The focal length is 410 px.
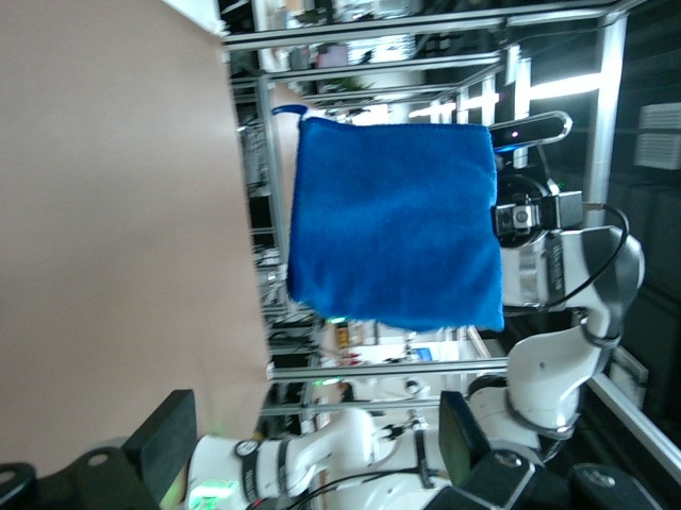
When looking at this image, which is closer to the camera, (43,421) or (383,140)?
(383,140)

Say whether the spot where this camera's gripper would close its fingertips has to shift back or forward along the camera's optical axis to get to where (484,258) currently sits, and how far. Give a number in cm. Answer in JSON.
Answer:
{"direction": "forward", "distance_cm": 12.0}

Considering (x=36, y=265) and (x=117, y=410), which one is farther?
(x=117, y=410)

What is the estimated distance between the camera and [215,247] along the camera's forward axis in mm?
1123

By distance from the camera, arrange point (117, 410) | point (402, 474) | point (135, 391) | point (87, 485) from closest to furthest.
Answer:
point (87, 485)
point (117, 410)
point (135, 391)
point (402, 474)

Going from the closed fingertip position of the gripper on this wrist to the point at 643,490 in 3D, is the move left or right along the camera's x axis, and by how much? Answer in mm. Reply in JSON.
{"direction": "right", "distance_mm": 79}

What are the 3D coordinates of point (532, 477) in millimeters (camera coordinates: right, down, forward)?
(47, 54, 101)

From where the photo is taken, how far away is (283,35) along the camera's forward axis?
1267 millimetres

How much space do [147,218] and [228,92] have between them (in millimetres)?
735

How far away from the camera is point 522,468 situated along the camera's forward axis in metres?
0.102

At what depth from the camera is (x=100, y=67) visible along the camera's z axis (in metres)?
0.669

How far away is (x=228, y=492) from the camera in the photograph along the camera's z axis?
2.781ft

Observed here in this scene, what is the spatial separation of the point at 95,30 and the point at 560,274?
778mm

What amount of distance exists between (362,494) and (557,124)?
0.740 metres

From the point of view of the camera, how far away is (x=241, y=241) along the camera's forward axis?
4.417 ft

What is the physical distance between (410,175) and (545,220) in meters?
0.183

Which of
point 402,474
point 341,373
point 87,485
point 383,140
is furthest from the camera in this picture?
point 341,373

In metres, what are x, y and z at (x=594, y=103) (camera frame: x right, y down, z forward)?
(0.781, -0.487, 1.274)

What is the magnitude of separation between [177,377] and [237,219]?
2.038ft

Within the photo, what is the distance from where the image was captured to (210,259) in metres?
1.072

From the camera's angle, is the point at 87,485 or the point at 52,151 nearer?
the point at 87,485

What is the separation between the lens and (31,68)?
52.5 centimetres

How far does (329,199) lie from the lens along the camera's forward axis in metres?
0.297

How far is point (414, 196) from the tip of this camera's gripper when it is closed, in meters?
0.181

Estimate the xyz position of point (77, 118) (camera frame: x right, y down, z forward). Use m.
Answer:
(-0.394, -0.209, 0.603)

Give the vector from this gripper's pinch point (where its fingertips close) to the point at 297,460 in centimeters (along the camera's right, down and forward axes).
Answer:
(-8.6, 35.5, 68.5)

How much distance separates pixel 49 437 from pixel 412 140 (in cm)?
55.4
